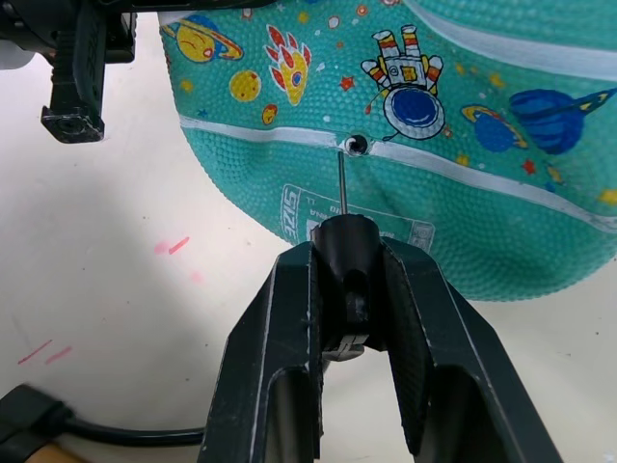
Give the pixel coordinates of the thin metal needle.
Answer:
(342,184)

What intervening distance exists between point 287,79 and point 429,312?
106 millimetres

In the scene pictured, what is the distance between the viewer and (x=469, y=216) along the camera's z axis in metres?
0.110

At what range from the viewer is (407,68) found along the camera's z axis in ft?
0.384

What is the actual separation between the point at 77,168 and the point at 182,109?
0.484ft

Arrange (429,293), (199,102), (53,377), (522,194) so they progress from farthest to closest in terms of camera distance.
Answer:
(53,377) > (199,102) > (522,194) > (429,293)

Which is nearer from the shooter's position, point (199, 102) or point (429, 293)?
point (429, 293)

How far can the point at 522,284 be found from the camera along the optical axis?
0.344 feet

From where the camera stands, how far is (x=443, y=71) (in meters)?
0.110

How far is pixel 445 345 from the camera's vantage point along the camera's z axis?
62 mm

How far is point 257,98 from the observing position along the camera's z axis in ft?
0.474

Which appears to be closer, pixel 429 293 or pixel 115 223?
pixel 429 293

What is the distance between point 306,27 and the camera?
0.134 m

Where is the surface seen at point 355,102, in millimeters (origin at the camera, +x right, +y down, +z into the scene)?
(15, -41, 124)

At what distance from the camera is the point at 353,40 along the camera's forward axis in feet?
0.413

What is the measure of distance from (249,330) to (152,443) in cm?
16.5

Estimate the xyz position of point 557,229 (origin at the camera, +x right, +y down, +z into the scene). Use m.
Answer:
(0.064, 0.000, 0.096)

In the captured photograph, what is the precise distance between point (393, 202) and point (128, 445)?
18.3cm
